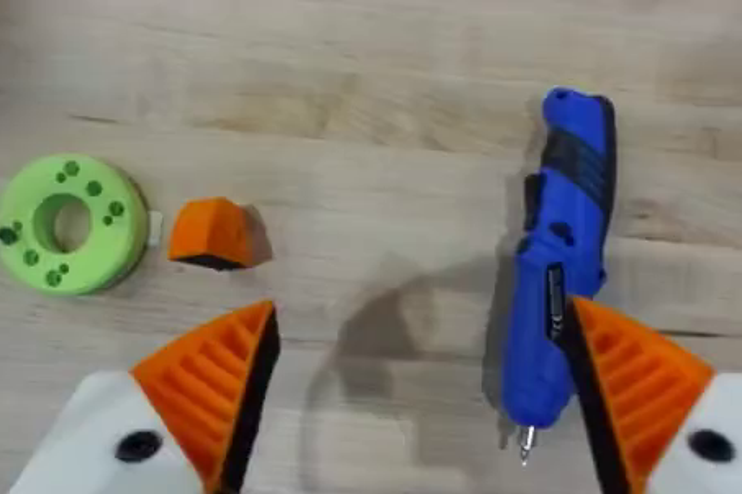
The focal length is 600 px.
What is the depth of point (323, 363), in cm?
38.7
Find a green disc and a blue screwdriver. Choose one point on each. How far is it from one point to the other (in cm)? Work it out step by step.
Green disc: at (63, 179), depth ≈ 37.8 cm
Blue screwdriver: at (569, 193), depth ≈ 35.5 cm
Offset in the image plane ≈ 31.4 cm
Depth offset = 37.8 − 35.5 = 2.3 cm
Total distance = √(offset in the image plane² + depth offset²) = √(31.4² + 2.3²) = 31.5 cm
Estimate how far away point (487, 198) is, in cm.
39.3
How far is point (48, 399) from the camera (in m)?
0.387
